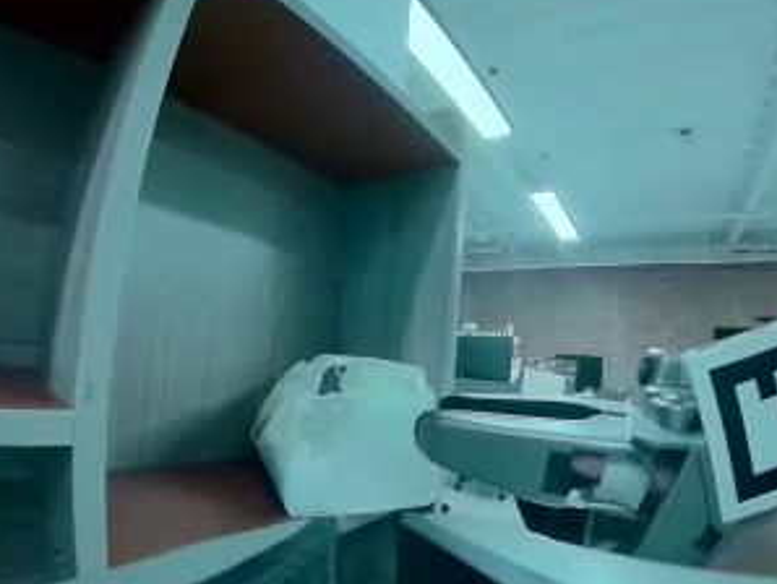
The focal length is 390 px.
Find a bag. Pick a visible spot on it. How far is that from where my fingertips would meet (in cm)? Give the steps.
Where the fingertips would meet: at (380, 514), depth ≈ 11.0 cm
Bag: at (337, 421), depth ≈ 21.7 cm
Ahead = object depth - fingertip depth = 21.7 - 11.0 = 10.7 cm
Right of the fingertips ≈ -1.7 cm
Down from the fingertips ≈ -0.4 cm
Distance = √(ahead² + right² + down²) = √(10.7² + (-1.7)² + (-0.4)²) = 10.8 cm
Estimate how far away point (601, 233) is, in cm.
395.0
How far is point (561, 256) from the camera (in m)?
4.19
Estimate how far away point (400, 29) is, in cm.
48.5
